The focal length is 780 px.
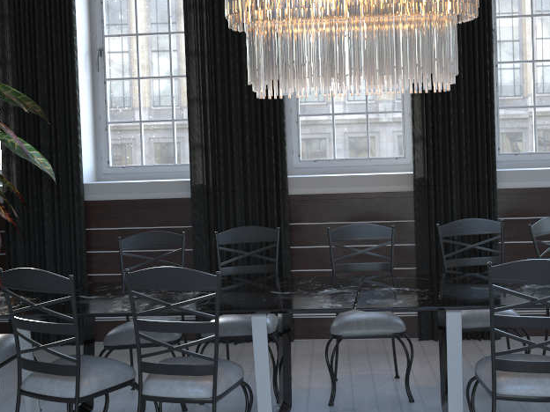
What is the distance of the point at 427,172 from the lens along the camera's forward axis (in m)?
5.55

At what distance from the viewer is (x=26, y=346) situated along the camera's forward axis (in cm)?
382

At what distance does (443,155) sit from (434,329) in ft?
4.13

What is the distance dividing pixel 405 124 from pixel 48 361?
309 centimetres

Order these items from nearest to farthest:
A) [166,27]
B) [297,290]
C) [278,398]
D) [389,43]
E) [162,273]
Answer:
[162,273], [389,43], [297,290], [278,398], [166,27]

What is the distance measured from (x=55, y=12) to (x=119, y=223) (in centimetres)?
164

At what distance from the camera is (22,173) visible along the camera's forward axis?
607 cm

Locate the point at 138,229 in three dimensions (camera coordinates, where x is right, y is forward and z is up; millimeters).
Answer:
(-1018, 6010, -172)

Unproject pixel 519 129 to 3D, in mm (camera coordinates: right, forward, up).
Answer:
(1864, 5806, 579)

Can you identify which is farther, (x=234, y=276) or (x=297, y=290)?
(x=234, y=276)

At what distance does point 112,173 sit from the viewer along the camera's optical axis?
6369 millimetres

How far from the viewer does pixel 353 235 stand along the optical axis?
4731 mm

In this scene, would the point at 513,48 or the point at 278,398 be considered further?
the point at 513,48

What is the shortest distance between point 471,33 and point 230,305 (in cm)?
285

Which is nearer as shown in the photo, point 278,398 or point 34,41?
point 278,398

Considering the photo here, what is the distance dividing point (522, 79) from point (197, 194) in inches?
102

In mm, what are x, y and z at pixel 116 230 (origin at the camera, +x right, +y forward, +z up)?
(-1186, 6038, -179)

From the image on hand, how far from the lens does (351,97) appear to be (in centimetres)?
601

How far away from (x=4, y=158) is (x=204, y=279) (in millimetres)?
3368

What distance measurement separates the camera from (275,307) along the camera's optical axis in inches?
142

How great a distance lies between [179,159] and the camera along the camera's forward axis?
6.28 m

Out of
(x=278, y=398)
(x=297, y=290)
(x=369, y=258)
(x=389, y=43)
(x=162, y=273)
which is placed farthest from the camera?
(x=369, y=258)

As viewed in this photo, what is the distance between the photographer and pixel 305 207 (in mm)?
5777
